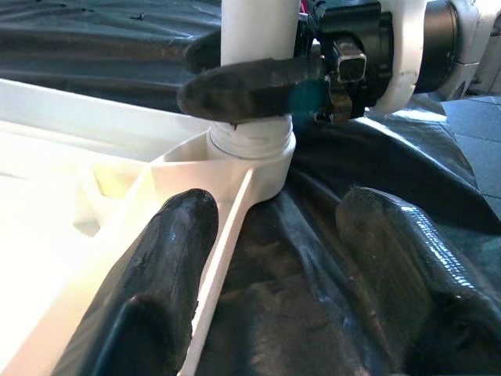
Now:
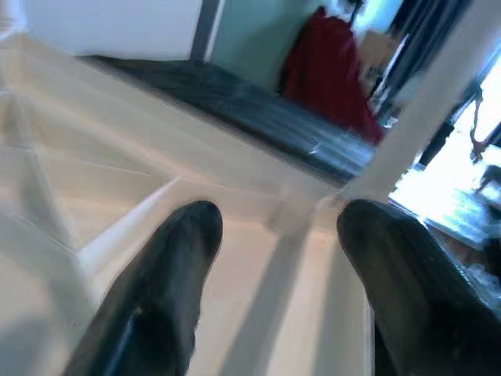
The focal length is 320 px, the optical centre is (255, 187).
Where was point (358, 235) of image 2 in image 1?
on the gripper
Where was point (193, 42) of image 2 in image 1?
out of view
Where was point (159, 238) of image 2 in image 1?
on the gripper
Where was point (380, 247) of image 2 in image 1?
on the gripper
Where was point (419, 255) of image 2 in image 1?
on the gripper
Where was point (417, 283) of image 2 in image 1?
on the gripper
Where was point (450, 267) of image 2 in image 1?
on the gripper
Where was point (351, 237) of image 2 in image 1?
on the gripper
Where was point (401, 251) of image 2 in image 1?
on the gripper
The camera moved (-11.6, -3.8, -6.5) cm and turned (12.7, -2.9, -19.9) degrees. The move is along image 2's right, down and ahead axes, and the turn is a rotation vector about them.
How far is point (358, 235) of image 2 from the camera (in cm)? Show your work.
Match in image 1: it moves with the camera, so can't triangulate
Estimated depth: about 8.8 cm
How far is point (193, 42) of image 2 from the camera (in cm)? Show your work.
Match in image 1: out of view, so can't triangulate
Estimated depth: about 78.6 cm
